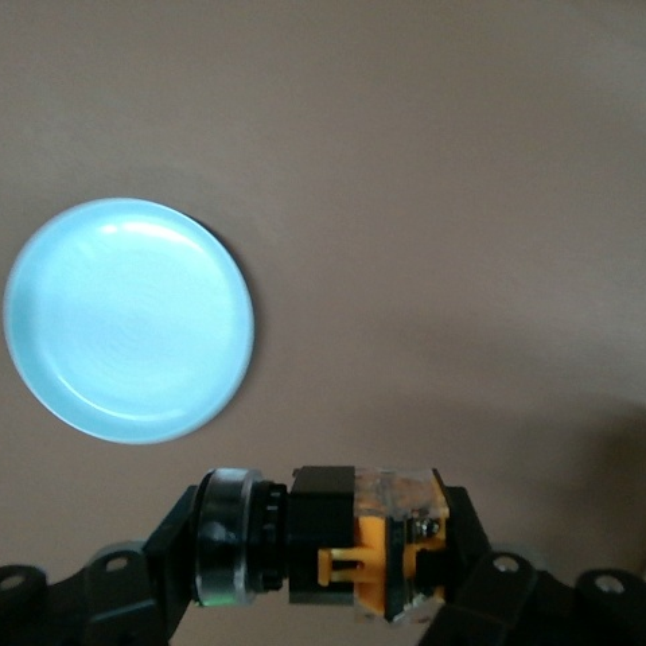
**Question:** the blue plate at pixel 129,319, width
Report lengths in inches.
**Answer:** roughly 7 inches

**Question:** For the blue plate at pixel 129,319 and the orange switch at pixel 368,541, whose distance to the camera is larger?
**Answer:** the blue plate

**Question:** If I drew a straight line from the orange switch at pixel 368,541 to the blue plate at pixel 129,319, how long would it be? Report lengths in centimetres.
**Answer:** roughly 33 centimetres

